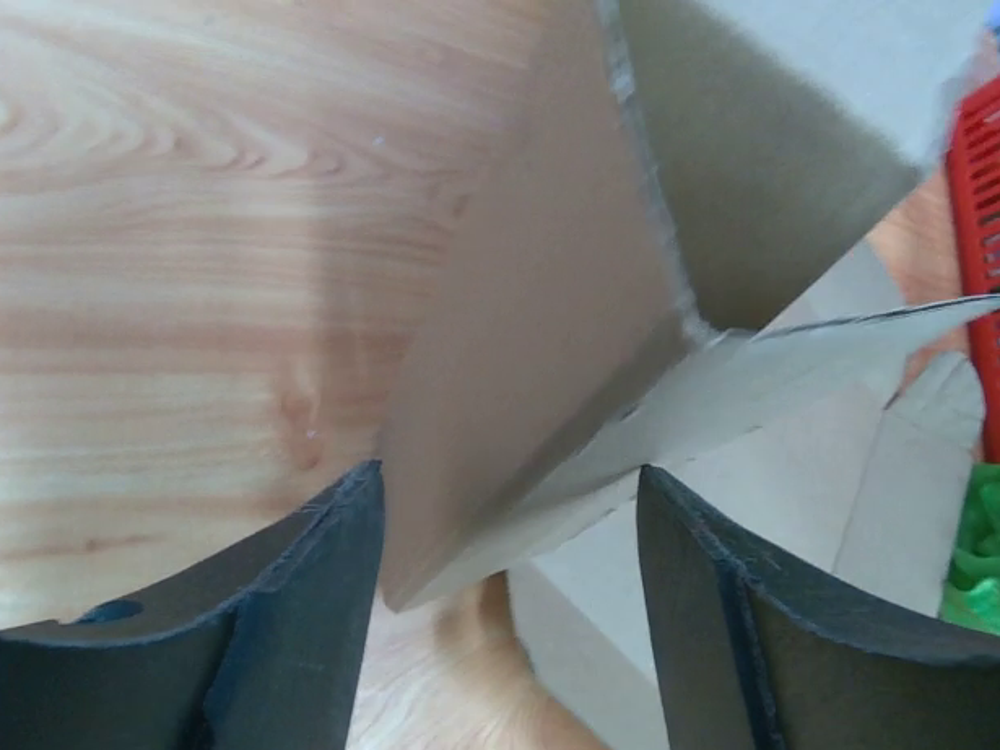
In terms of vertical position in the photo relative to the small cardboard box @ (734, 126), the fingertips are further down.
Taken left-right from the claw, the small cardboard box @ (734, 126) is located 34 millimetres to the right.
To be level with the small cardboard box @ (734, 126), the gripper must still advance 16 millimetres.
